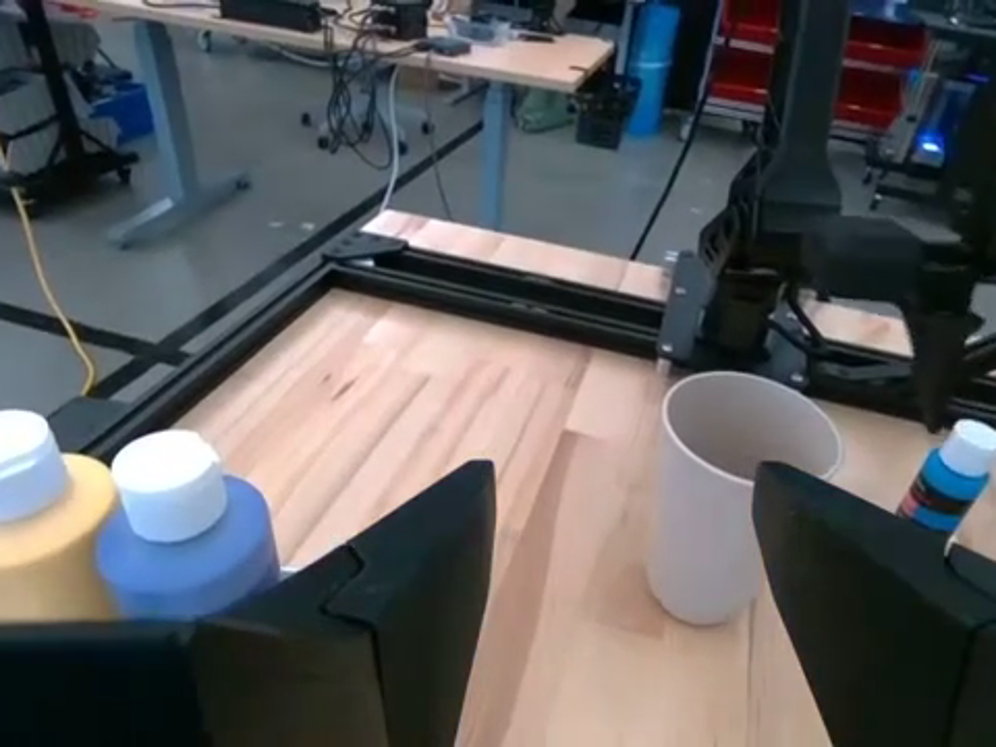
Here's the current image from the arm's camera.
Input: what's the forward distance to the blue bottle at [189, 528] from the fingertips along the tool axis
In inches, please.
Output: 3.0 inches.
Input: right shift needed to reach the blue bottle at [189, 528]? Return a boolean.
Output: False
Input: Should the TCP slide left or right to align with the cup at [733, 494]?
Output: Right.
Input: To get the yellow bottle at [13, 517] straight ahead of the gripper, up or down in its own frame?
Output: Down.
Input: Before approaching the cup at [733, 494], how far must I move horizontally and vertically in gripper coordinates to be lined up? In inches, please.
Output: Right by 2.4 inches; down by 3.6 inches.
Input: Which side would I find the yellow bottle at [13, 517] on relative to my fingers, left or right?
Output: Left.
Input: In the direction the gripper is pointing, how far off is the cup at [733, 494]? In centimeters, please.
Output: 16.0 centimeters.
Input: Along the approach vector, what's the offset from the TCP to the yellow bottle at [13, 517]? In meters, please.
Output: 0.075 meters.
